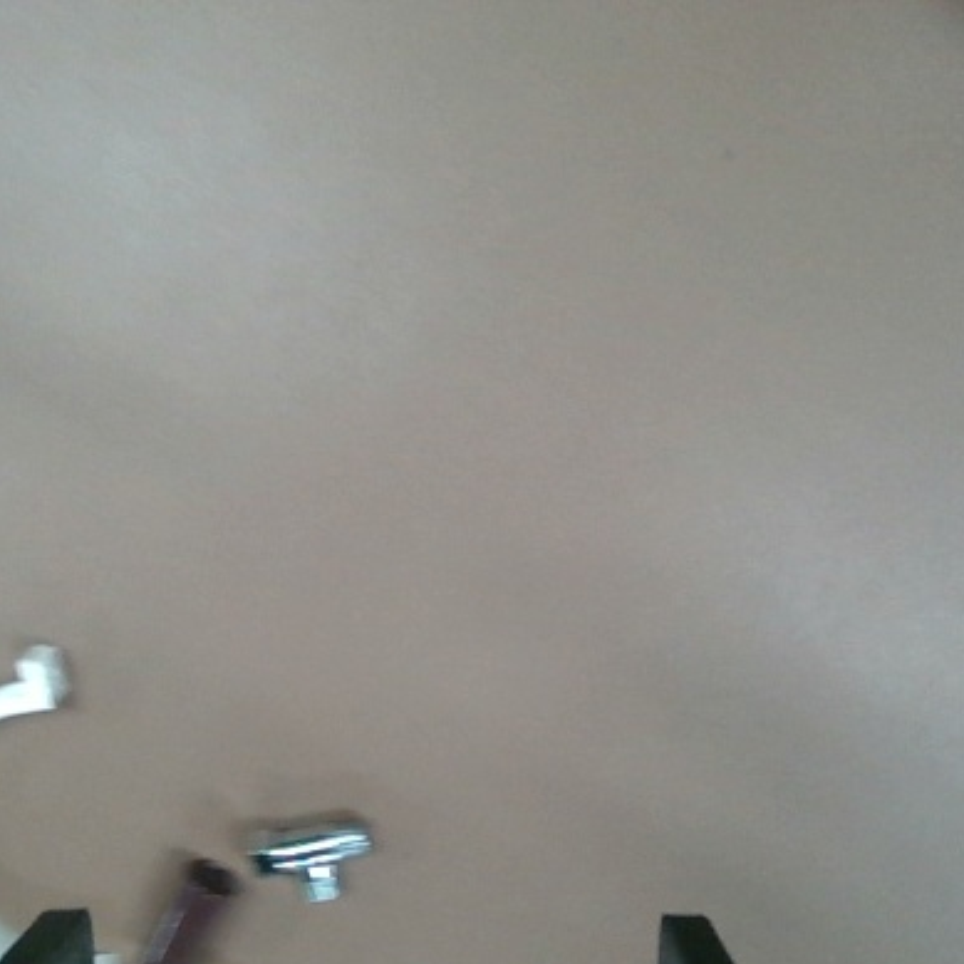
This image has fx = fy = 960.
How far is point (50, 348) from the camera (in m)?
0.459
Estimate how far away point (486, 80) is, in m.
0.432
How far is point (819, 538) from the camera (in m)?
0.470
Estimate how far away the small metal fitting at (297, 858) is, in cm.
49.5
